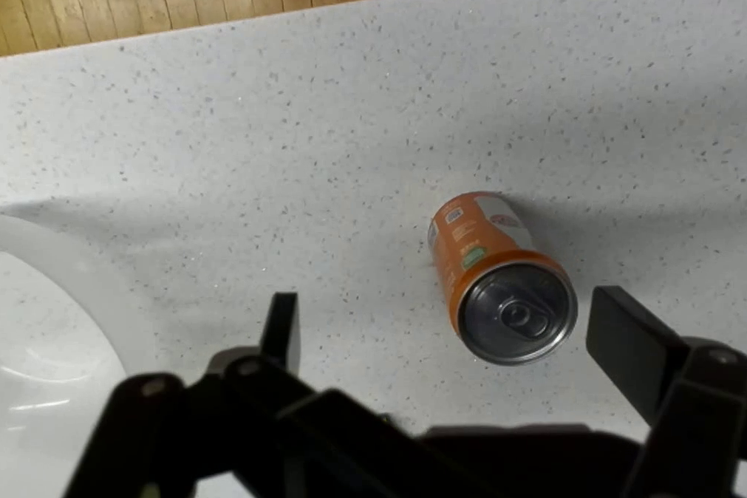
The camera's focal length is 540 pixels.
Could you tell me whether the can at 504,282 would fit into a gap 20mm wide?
no
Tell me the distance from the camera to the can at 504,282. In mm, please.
approx. 237mm
